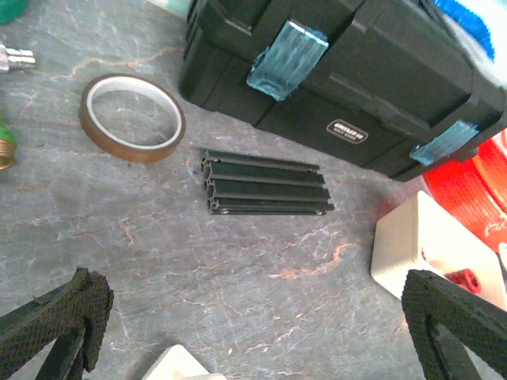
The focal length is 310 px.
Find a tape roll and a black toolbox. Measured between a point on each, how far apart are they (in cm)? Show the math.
Tape roll: pixel (127, 150), depth ≈ 26.1 cm
Black toolbox: pixel (393, 81), depth ≈ 32.1 cm
Offset in the image plane ≈ 25.9 cm
Depth offset = 32.1 − 26.1 = 6.0 cm
Straight-line distance = √(offset in the image plane² + depth offset²) = √(25.9² + 6.0²) = 26.6 cm
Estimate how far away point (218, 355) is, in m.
0.23
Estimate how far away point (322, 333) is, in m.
0.29
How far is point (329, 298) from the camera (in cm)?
32.1
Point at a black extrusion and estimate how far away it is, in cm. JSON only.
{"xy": [243, 184], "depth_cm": 30.7}
